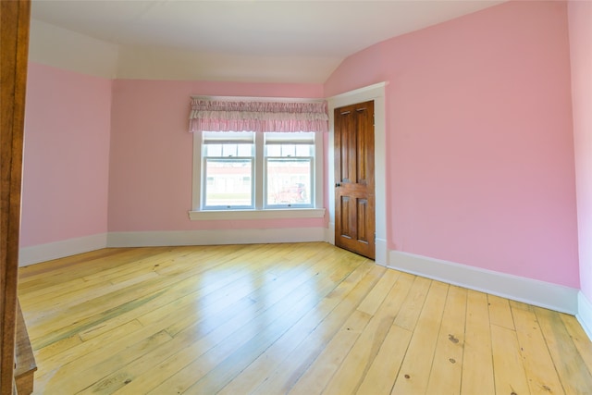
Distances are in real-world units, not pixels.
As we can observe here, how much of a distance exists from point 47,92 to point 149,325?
9.62 feet

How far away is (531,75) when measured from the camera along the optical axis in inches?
75.4

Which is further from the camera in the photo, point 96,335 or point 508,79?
point 508,79

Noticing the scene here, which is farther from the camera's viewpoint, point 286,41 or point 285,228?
point 285,228

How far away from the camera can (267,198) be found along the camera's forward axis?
3.57 meters

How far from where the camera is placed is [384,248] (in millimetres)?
2684

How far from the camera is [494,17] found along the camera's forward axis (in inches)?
81.1

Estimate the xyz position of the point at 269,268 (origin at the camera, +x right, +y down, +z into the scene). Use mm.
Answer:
(-282, 762, 2586)

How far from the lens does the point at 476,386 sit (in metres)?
1.16

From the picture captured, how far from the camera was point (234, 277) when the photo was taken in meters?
2.35

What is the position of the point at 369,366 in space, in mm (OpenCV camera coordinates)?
(386, 889, 1270)

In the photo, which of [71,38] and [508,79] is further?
[71,38]

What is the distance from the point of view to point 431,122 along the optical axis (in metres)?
2.38

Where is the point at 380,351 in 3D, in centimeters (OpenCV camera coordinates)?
(48, 88, 138)

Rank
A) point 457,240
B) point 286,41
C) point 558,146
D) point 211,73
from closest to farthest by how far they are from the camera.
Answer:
point 558,146, point 457,240, point 286,41, point 211,73

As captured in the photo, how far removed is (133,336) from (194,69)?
3088 millimetres

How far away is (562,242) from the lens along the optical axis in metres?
1.83

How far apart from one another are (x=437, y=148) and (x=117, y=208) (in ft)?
12.9

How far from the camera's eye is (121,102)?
3225 mm

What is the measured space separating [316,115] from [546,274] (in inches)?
112

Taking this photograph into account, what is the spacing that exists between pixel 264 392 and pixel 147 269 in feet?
6.53

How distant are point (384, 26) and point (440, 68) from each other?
0.71 meters

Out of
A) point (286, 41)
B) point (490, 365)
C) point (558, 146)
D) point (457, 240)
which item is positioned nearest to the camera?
point (490, 365)
